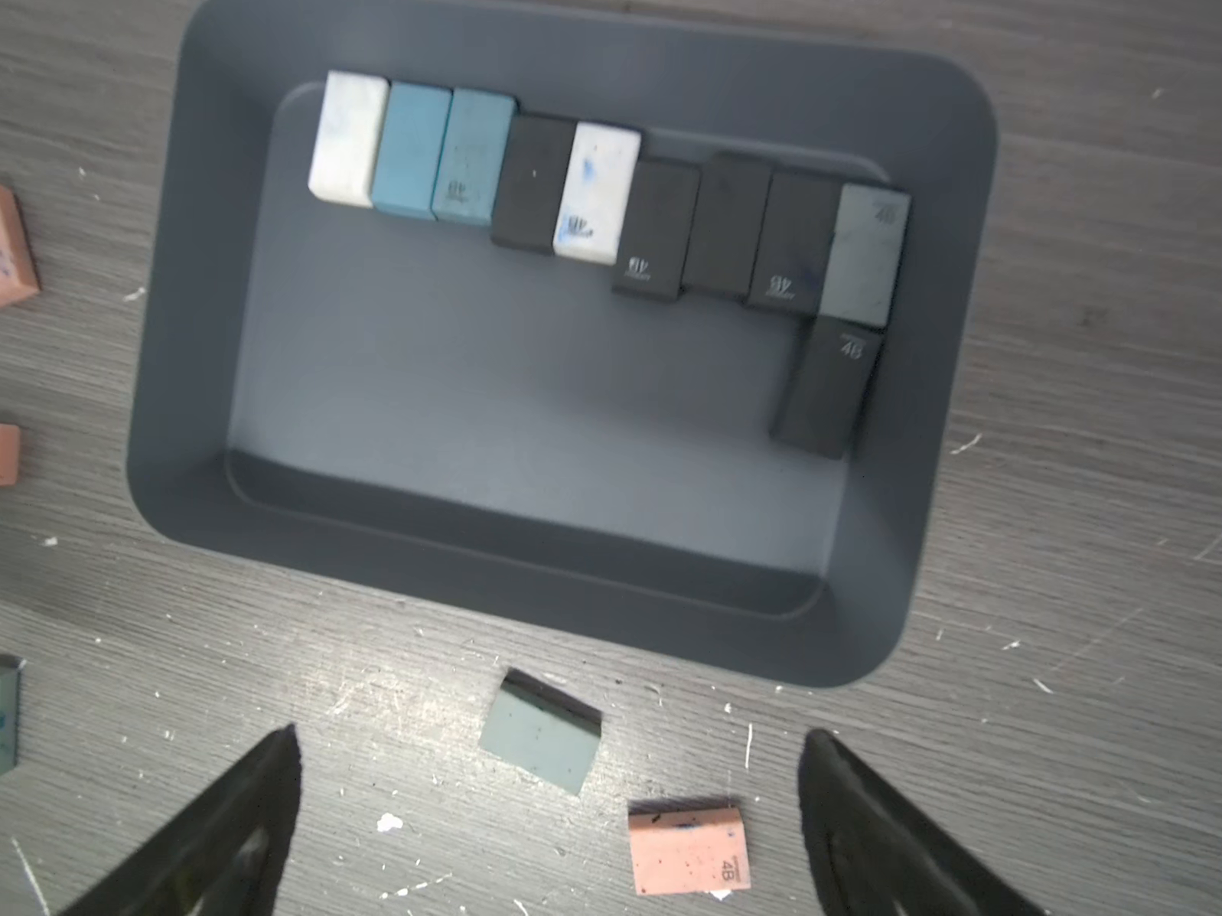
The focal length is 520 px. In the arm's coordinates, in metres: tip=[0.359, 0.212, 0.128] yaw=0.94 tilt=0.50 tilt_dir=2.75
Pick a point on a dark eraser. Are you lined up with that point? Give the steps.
Dark eraser: pixel (663, 184)
Going straight down, the gripper lands at: (598, 607)
Offset right in the picture ~ 0.024 m
Offset up in the picture ~ 0.147 m
Picture right, in the arm's axes = (cos(yaw), sin(yaw)) = (cos(0.94), sin(0.94)) = (0.590, 0.808)
Picture up, in the arm's axes = (-sin(yaw), cos(yaw)) = (-0.808, 0.590)
Move = offset right * picture right + offset up * picture up = 0.024 * (0.590, 0.808) + 0.147 * (-0.808, 0.590) = (-0.105, 0.106) m
Target = tip + move = (0.359, 0.212) + (-0.105, 0.106) = (0.254, 0.318) m
Length of the move = sqrt((-0.105)**2 + 0.106**2) = 0.149 m
Lined up (within 0.02 m)? 0.149 >= 0.02, so no
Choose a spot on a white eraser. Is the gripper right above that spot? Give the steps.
White eraser: pixel (352, 114)
Going straight down, the gripper lands at: (598, 607)
Offset right in the picture ~ -0.096 m
Offset up in the picture ~ 0.177 m
Picture right, in the arm's axes = (cos(yaw), sin(yaw)) = (cos(0.94), sin(0.94)) = (0.590, 0.808)
Picture up, in the arm's axes = (-sin(yaw), cos(yaw)) = (-0.808, 0.590)
Move = offset right * picture right + offset up * picture up = -0.096 * (0.590, 0.808) + 0.177 * (-0.808, 0.590) = (-0.200, 0.027) m
Target = tip + move = (0.359, 0.212) + (-0.200, 0.027) = (0.159, 0.239) m
Length of the move = sqrt((-0.200)**2 + 0.027**2) = 0.202 m
Lined up (within 0.02 m)? 0.202 >= 0.02, so no
